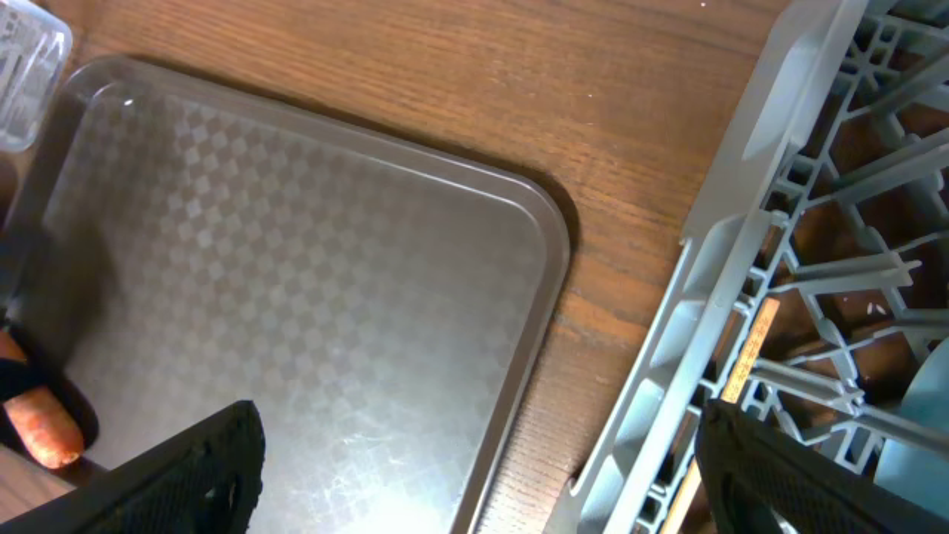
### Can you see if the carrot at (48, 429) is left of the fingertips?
yes

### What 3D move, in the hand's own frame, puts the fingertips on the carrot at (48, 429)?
30.2 cm left, 17.7 cm down, 18.7 cm forward

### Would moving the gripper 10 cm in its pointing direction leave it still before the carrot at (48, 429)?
yes

